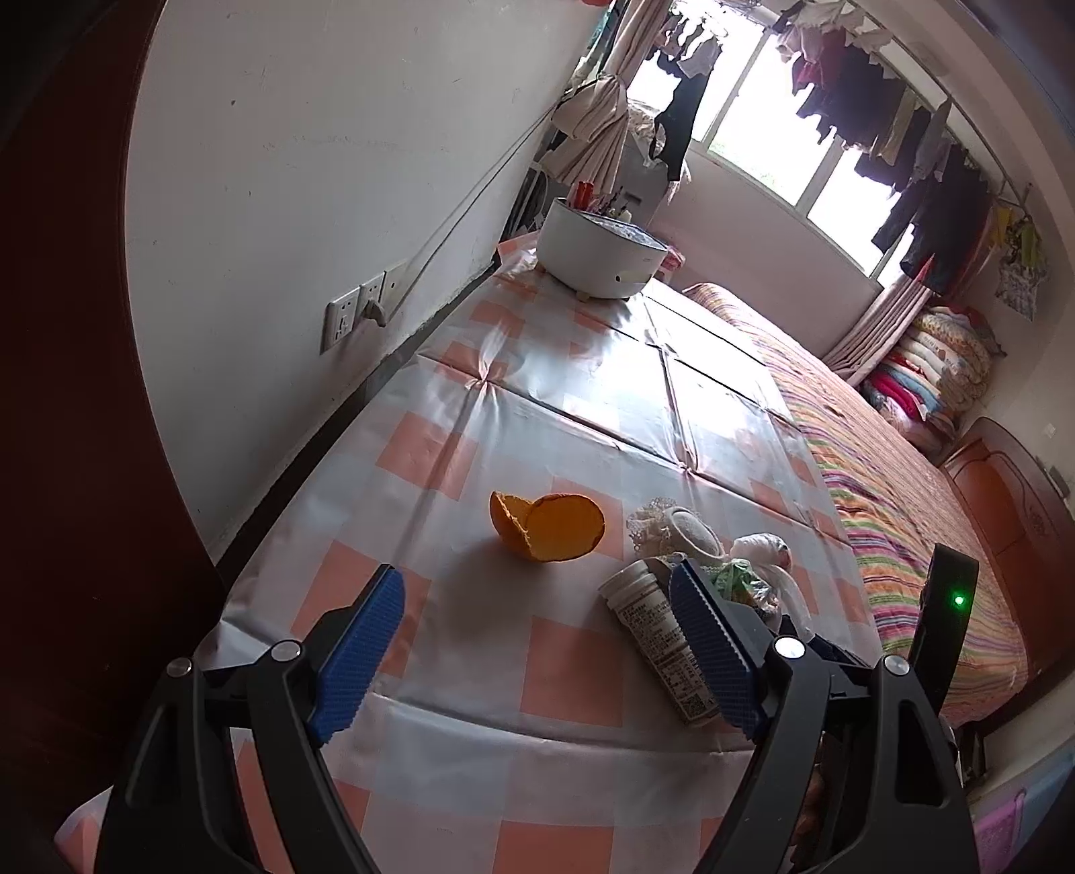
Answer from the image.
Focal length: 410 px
From this photo, how wide is the orange peel in cm? Answer in JSON.
Answer: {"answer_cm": 3.8}
The orange peel length in cm? Answer in JSON.
Answer: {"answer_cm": 6.3}
what's the real distance the white bottle at (x=656, y=636) to the orange peel at (x=548, y=526)
Give it in cm. Answer in JSON.
Answer: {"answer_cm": 8.5}
Give me the range from the camera to the orange peel. Give it in cm. Answer in JSON.
Answer: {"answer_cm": 22.3}
